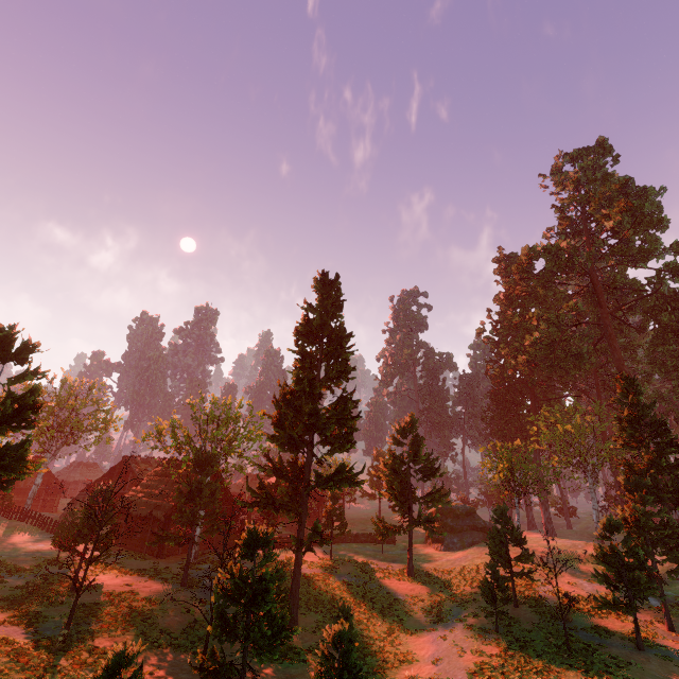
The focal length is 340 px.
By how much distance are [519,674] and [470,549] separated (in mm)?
21651

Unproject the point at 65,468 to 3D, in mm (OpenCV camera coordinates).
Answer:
(-54780, 25748, 67812)

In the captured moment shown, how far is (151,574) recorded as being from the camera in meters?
24.9

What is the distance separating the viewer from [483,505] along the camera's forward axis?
2525 inches

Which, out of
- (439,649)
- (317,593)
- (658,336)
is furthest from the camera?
(658,336)

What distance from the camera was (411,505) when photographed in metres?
31.8

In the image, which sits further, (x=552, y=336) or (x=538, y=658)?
(x=552, y=336)

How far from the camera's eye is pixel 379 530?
37.7 m

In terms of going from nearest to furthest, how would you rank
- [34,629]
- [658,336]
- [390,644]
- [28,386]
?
[34,629]
[390,644]
[28,386]
[658,336]

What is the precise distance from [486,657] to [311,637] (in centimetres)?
974

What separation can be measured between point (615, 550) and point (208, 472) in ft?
85.3

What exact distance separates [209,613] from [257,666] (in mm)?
5679

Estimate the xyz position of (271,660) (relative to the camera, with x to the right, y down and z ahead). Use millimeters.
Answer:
(-3430, 16085, 17016)

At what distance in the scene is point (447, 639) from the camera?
1978 centimetres

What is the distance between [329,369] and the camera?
82.1 feet

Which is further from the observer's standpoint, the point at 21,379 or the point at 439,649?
the point at 439,649

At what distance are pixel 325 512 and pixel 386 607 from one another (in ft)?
33.4

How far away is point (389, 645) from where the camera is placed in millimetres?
20016

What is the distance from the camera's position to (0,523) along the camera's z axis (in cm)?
3491

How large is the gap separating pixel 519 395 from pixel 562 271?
20383 mm

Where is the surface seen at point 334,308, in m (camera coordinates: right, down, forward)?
(-0.37, -2.40, 26.00)

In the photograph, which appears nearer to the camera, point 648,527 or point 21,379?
point 21,379

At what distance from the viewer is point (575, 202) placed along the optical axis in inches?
1932
